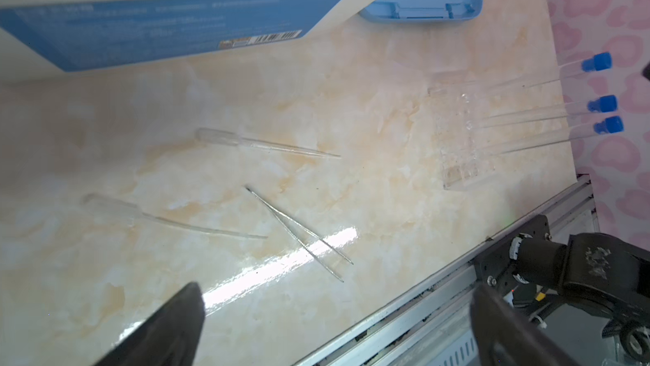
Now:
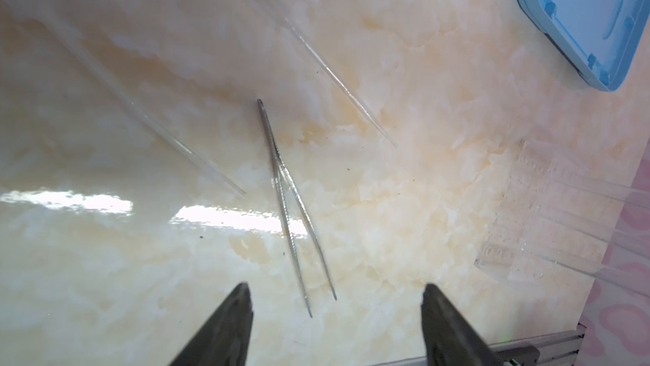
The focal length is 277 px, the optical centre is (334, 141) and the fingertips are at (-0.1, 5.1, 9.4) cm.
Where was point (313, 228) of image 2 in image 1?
[314, 233]
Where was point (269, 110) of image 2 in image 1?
[254, 188]
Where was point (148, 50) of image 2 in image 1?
[185, 202]
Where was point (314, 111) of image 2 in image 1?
[279, 172]
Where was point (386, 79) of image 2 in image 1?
[310, 126]
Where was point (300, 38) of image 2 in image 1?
[249, 143]
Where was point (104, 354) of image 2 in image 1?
[242, 356]
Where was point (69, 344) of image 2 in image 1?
[223, 359]
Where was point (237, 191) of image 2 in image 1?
[262, 239]
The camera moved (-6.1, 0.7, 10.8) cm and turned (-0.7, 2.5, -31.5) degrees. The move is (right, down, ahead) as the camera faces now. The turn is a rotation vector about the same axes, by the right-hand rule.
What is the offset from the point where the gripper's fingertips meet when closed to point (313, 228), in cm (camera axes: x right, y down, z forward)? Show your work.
Match in image 1: (314, 233)
Lens distortion: small, but non-square pixels can throw off triangulation
Depth ≈ 18.0 cm
Right of the camera ≈ -1.4 cm
Down from the camera ≈ 5.3 cm
From the fingertips = (right, down, depth) − fingertips = (-1.4, 5.3, 18.0) − (-0.1, 5.1, 9.4) = (-1.3, 0.2, 8.6) cm
If I closed now, would that point be between the fingertips? no
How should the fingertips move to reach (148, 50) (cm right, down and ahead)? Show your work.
Match in image 1: (185, 202)
Lens distortion: small, but non-square pixels can throw off triangulation
Depth ≈ 12.1 cm
Right of the camera ≈ -8.1 cm
Down from the camera ≈ -3.7 cm
From the fingertips = (right, down, depth) − fingertips = (-8.1, -3.7, 12.1) − (-0.1, 5.1, 9.4) = (-8.0, -8.8, 2.7) cm
If I closed now, would that point be between the fingertips? no
